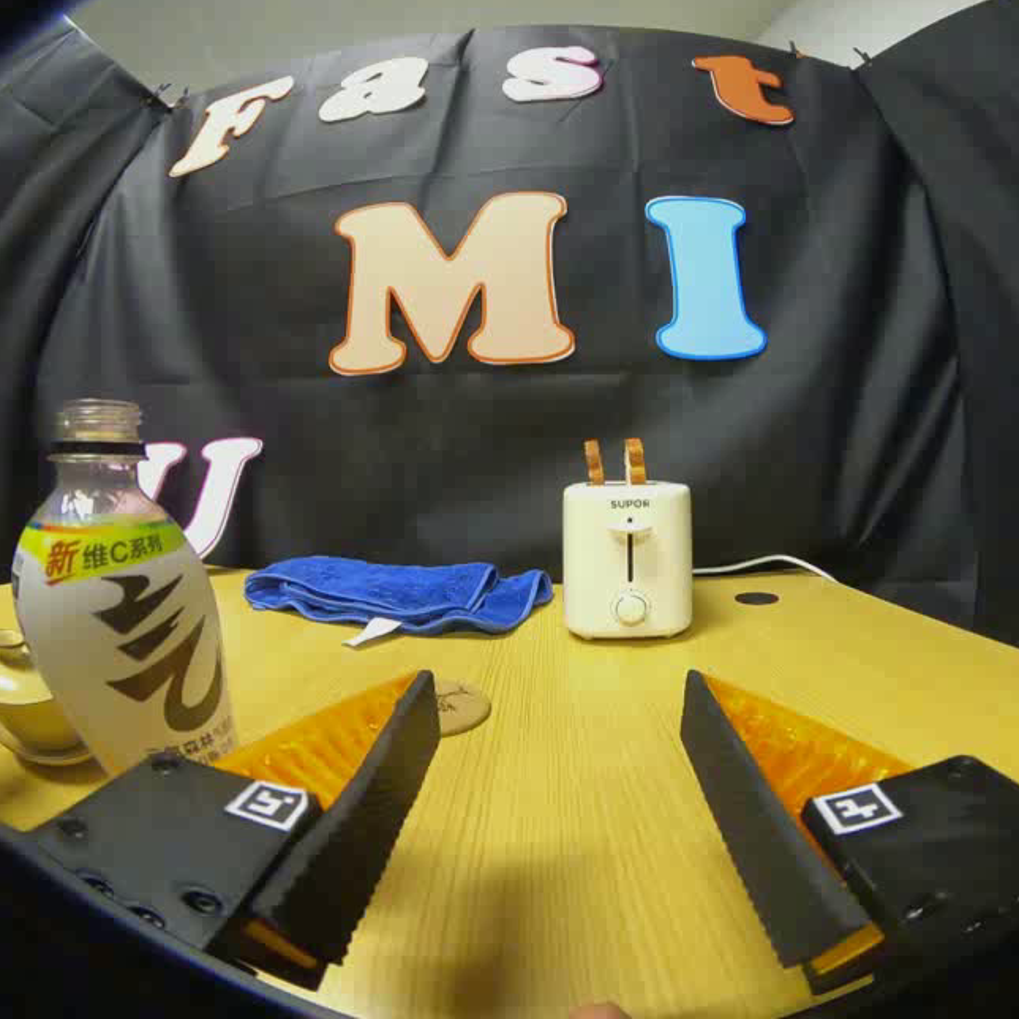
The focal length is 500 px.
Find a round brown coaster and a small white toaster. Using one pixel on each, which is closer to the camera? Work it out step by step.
Round brown coaster: at (460, 700), depth ~ 35.9 cm
Small white toaster: at (627, 523), depth ~ 51.7 cm
Depths: 35.9 < 51.7
Closer: round brown coaster
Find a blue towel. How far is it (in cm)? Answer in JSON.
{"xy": [438, 597], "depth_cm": 59.9}
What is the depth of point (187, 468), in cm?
80.6
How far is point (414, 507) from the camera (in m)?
0.820
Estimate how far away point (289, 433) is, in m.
0.813
